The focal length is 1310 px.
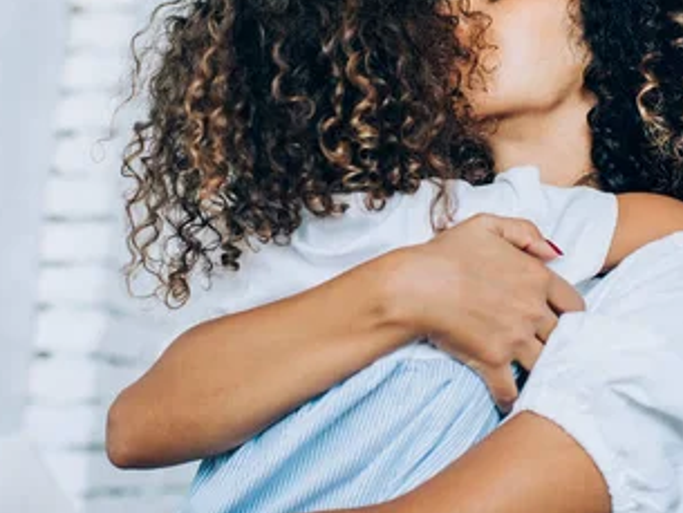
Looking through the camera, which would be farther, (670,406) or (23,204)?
(23,204)

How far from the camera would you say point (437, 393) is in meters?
1.10

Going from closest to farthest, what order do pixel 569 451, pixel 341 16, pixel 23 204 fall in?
1. pixel 569 451
2. pixel 341 16
3. pixel 23 204

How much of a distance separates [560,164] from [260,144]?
1.27 feet

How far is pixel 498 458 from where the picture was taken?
989 millimetres

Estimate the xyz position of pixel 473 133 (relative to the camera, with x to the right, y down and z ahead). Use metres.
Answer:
(0.14, -0.13, 1.42)

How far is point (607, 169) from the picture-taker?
4.69ft

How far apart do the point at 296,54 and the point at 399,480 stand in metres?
0.41

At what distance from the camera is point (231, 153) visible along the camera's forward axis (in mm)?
1228

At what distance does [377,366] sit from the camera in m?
1.10

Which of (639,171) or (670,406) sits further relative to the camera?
(639,171)

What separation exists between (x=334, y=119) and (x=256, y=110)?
77mm

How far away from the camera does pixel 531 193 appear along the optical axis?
4.11 ft

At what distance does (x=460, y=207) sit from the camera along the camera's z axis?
125 cm

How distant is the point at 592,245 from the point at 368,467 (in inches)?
11.9

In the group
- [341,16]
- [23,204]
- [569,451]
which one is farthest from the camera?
[23,204]

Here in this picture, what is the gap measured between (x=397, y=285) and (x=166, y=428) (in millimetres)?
243

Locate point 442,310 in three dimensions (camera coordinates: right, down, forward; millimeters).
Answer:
(82, 44, 1063)

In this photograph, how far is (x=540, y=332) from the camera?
110 centimetres

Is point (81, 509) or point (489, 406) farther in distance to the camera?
point (81, 509)

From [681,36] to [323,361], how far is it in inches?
23.3

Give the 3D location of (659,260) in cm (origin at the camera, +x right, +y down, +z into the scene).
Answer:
(28, 0, 114)

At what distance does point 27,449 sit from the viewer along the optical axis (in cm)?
223
